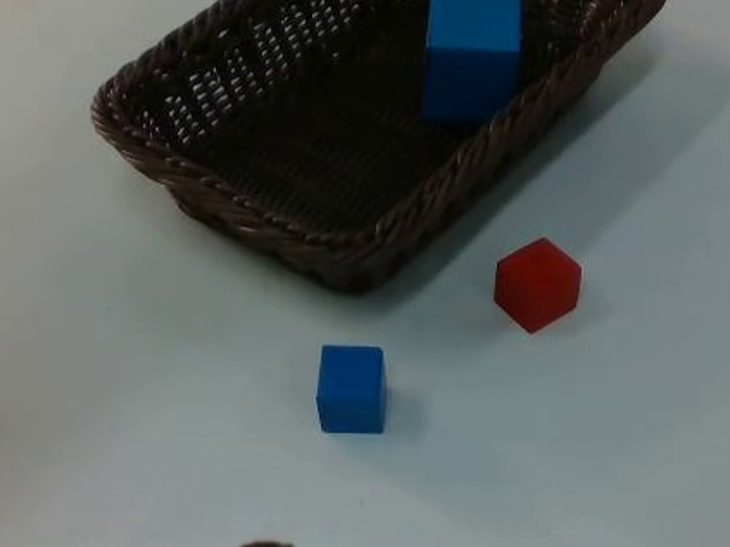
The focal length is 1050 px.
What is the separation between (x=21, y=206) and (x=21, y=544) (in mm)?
219

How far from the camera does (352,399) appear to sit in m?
0.45

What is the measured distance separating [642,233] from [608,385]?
4.16 inches

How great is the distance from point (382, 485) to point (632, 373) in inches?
5.20

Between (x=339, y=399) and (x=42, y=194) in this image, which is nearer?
(x=339, y=399)

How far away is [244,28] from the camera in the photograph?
59.9cm

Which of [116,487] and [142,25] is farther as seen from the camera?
[142,25]

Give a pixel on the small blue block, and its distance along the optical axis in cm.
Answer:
[351, 387], 45.6 cm

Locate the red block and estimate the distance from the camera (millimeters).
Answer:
(535, 283), 499 millimeters

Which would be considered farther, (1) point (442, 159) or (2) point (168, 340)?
(1) point (442, 159)

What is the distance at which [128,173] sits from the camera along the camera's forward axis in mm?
608

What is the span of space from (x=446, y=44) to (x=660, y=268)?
0.16 m

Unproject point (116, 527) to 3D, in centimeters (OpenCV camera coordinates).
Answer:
(-10.7, 10.9, 44.5)

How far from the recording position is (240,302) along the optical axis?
0.53 m

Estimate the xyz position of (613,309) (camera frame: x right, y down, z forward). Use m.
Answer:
(0.123, 0.018, 0.524)

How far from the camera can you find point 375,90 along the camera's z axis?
635 millimetres

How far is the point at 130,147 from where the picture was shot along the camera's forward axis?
0.52 meters

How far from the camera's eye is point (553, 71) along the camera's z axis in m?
0.55

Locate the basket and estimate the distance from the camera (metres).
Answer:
(242,213), 0.494 metres

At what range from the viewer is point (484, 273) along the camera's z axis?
1.782 feet

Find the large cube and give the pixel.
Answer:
(471,50)
